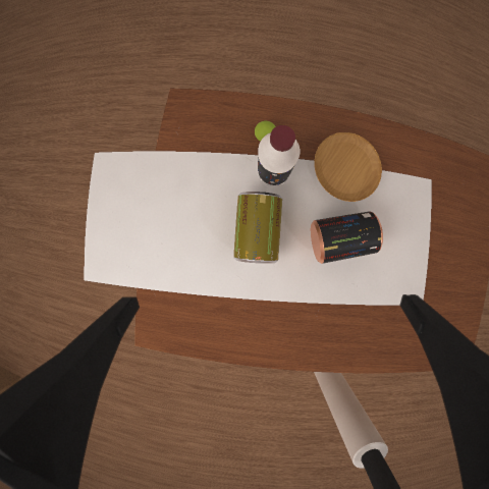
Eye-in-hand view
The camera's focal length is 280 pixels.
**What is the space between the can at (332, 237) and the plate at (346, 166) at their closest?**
0.026 m

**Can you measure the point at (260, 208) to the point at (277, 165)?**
0.085 m

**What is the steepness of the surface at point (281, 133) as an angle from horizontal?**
0 deg

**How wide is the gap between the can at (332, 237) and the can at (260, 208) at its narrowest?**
0.052 m

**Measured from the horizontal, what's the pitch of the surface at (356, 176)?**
0 deg

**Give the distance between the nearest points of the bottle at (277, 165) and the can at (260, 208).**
0.022 m

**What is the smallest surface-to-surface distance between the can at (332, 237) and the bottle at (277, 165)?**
0.083 m

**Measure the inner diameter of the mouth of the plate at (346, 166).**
0.131 m

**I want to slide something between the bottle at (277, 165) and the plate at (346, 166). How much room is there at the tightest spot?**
0.044 m

